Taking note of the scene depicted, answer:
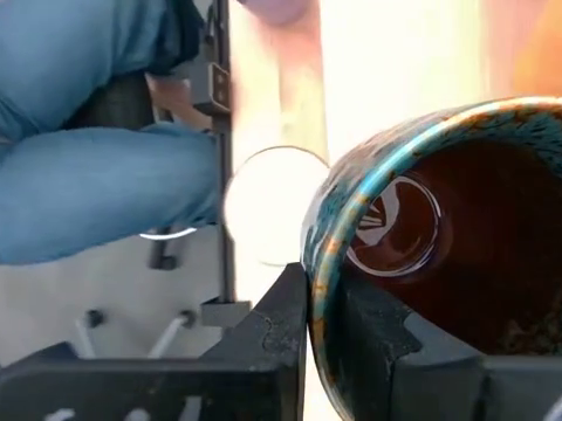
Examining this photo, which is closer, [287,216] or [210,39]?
[287,216]

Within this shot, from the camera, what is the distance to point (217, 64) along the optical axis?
40.2 cm

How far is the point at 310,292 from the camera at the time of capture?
9.0 centimetres

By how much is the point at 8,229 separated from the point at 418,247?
0.657 metres

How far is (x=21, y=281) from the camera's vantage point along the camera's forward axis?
155.6 cm

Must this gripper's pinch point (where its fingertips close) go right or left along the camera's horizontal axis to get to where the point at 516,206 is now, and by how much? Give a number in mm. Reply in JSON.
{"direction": "right", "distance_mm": 78}

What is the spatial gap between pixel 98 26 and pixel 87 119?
6.25 inches

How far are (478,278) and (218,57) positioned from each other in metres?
0.376

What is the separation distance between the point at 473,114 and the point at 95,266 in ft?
5.215

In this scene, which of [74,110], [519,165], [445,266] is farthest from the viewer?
[74,110]

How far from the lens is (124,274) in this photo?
1429 mm

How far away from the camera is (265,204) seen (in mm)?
304

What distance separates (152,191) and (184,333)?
931mm

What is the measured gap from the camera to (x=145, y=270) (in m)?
1.407

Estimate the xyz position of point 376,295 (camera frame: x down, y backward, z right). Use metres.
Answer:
(0.019, -0.082, 0.021)

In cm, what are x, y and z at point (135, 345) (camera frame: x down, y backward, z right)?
(50.4, -141.2, -54.2)

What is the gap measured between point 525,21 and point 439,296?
187 millimetres

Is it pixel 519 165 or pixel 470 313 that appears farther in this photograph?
pixel 470 313

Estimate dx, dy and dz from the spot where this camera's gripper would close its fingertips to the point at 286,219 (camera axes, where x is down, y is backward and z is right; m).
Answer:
(-0.012, -0.191, -0.008)

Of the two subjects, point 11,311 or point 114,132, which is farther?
point 11,311

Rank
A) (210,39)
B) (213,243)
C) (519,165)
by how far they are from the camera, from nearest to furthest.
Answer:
1. (519,165)
2. (210,39)
3. (213,243)

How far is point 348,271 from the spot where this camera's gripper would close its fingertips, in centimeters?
1.3

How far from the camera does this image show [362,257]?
0.190 m

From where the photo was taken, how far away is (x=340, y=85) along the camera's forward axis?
25.8 cm

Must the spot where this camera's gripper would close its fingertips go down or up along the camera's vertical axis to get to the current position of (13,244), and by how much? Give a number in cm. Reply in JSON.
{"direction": "down", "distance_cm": 3.7}

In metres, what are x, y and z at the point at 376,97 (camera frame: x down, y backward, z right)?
(-0.075, -0.251, 0.064)

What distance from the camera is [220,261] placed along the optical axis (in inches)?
17.19
